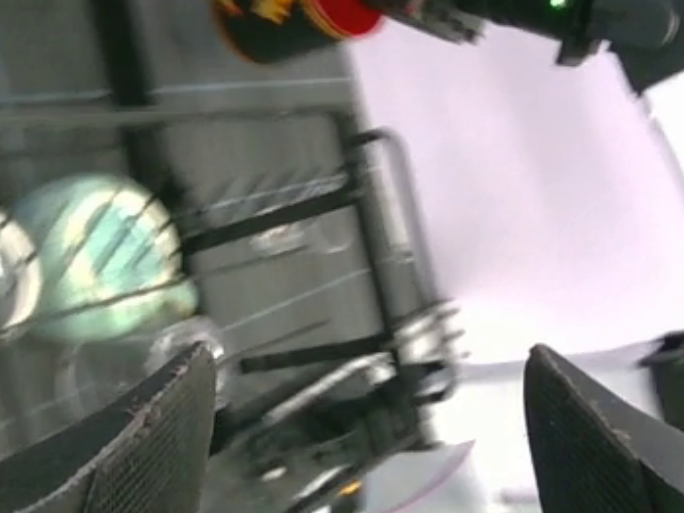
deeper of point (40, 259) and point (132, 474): point (40, 259)
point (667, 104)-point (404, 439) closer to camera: point (667, 104)
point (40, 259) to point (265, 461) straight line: 317 mm
